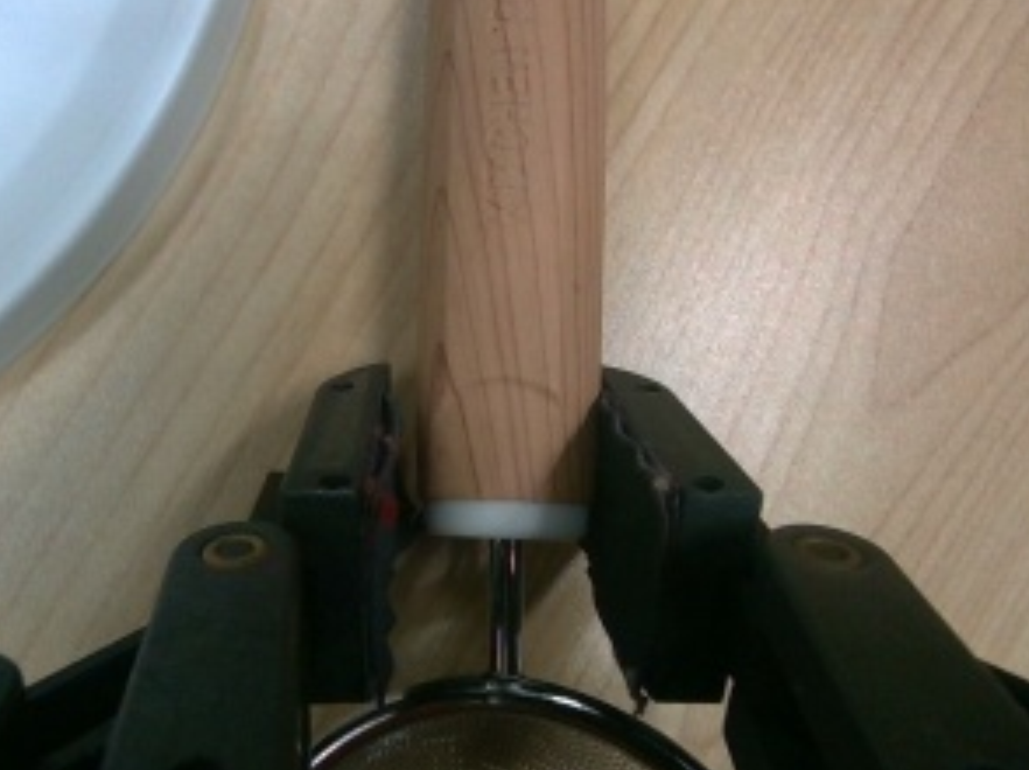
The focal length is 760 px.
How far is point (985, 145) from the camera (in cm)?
11.7
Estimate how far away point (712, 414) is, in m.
0.11
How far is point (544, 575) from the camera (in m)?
0.11
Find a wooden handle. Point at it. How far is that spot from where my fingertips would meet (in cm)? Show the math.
Where the fingertips would meet: at (481, 456), depth: about 11.4 cm
Wooden handle: at (512, 341), depth: about 8.5 cm
Ahead = object depth - fingertip depth = 8.5 - 11.4 = -2.9 cm
Right of the fingertips: about 0.1 cm
Down from the fingertips: about -1.5 cm
Straight-line distance = sqrt(ahead^2 + right^2 + down^2) = sqrt((-2.9)^2 + 0.1^2 + (-1.5)^2) = 3.3 cm
